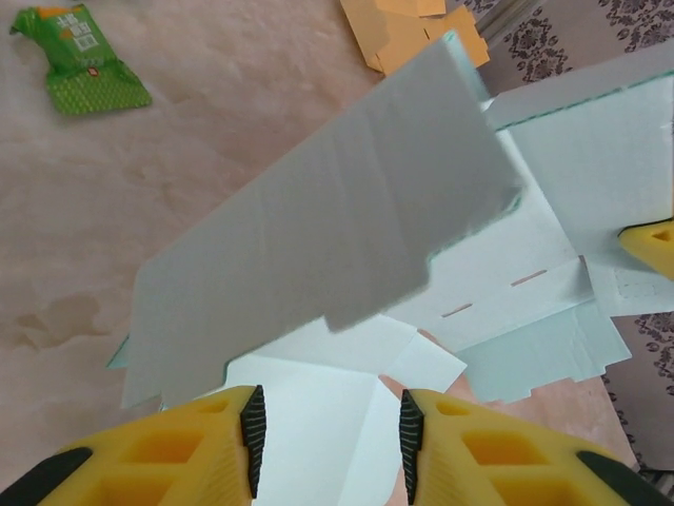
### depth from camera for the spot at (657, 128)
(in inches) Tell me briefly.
Around 4.8 inches.

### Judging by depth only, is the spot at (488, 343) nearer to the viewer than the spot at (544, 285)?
no

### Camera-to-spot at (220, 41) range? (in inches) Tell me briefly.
Somewhere near 14.8 inches.

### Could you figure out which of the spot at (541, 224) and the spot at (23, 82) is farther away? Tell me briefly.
The spot at (23, 82) is further.

